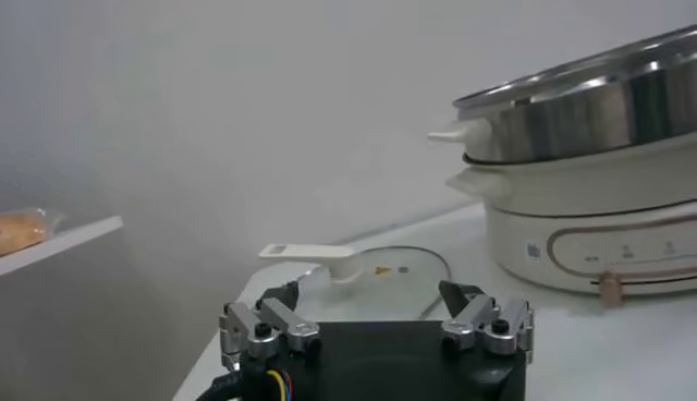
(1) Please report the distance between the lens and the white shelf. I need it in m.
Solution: 0.528 m.
